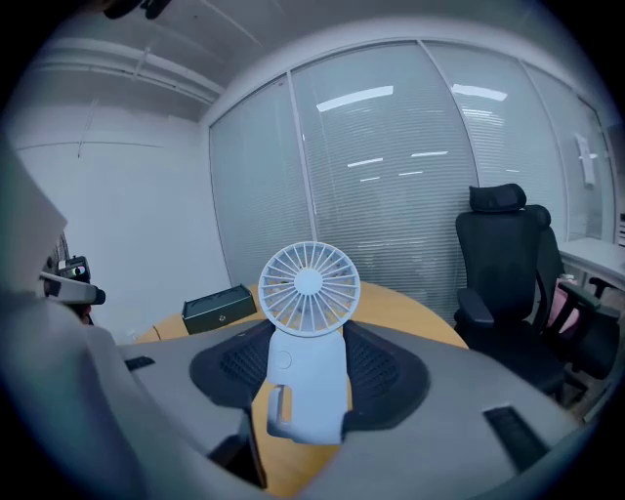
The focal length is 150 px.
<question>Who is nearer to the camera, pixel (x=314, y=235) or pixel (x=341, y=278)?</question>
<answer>Closer: pixel (x=341, y=278)</answer>
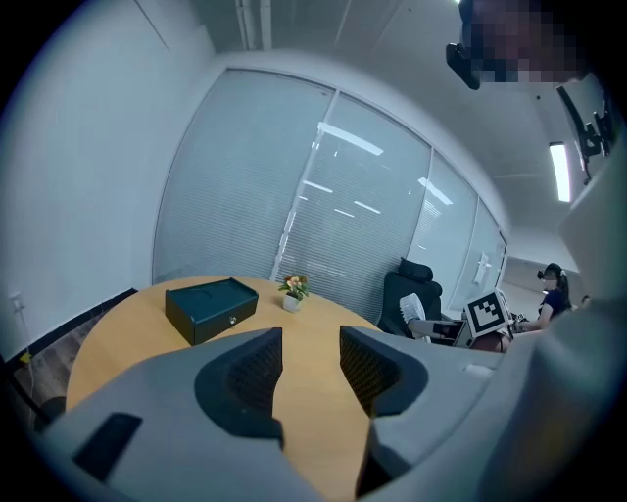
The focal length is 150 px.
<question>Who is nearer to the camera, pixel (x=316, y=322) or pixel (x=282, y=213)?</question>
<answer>Closer: pixel (x=316, y=322)</answer>
